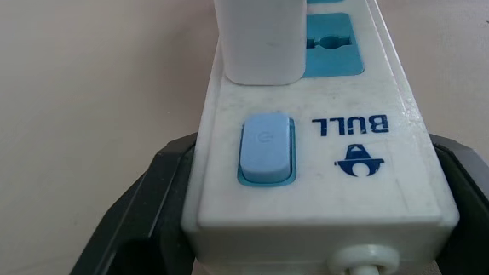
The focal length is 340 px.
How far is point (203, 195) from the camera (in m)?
0.070
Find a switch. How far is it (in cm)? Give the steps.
Pixel: (266, 146)
Opposite edges: (241, 148), (291, 147)
Span in the image = sqrt((291 - 241)^2 + (148 - 147)^2) = 50 px
True span ≈ 1.1 cm
Distance from the camera = focal length * true span / span in the image = 340 * 1.1 / 50 = 7.5 cm
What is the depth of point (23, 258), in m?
0.096
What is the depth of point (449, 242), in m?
0.071
